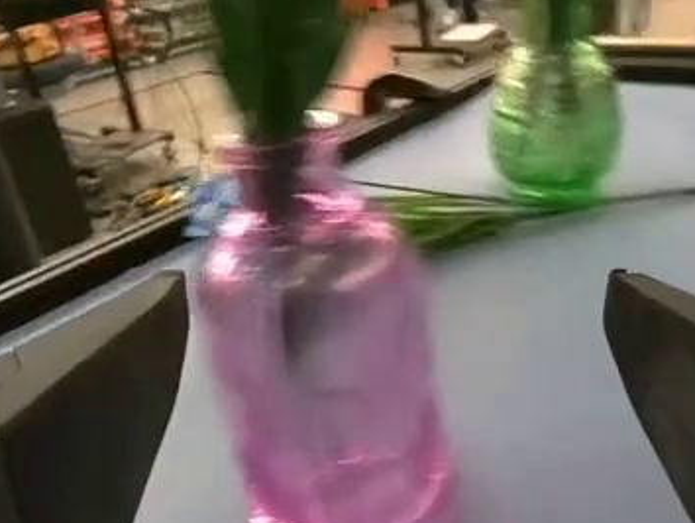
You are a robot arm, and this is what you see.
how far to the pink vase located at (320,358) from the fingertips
2.0 inches
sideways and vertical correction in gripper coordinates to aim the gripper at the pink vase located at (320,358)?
0.6 inches left; 1.4 inches down
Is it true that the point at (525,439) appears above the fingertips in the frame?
no
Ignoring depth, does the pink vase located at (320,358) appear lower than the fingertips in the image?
yes
